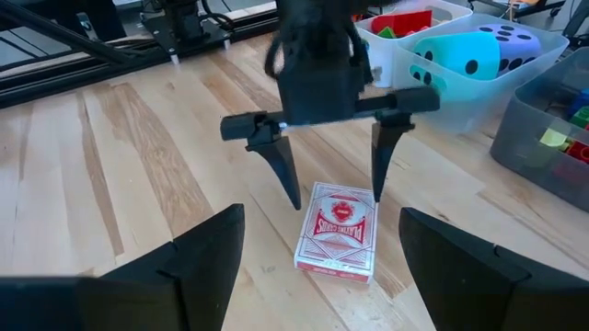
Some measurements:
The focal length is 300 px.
Tell me which of the spot at (522, 253) and the spot at (31, 147) sits nearer to the lens.
spot at (522, 253)
Tell me which of the spot at (202, 23) and the spot at (235, 85) sits nearer to the lens.
spot at (235, 85)
How far does the camera sit from the spot at (18, 131)? Use centimeters. A rough figure will do.
43
Need depth of the spot at (71, 123) from the camera. Use centimeters. A rough figure will do.
44
Depth reading at the spot at (144, 155)? Use centimeters. A rough figure will do.
38
